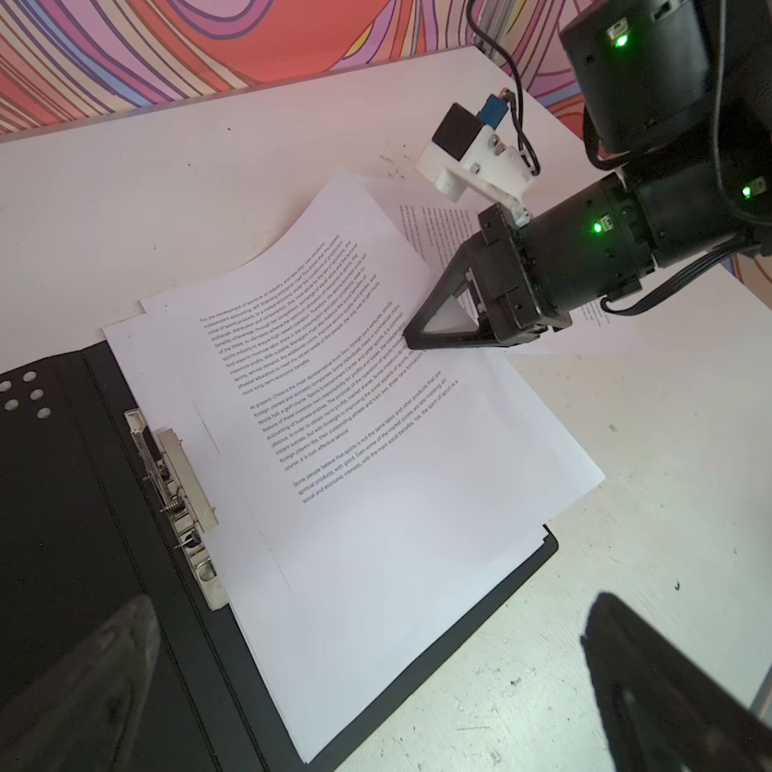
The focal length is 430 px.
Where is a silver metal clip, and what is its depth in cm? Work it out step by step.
Location: (190, 513)
Opposite edges: (154, 437), (228, 600)
Size in pixels = √((228 - 154)² + (600 - 437)²) = 179 px
Actual size ≈ 11.3 cm
Depth = focal length · actual size / size in pixels = 430 · 11.3 / 179 = 27.1 cm
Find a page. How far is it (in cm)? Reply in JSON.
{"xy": [322, 682], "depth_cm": 25.7}
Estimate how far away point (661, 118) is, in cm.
20.1
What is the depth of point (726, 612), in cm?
33.0
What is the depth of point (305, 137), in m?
0.493
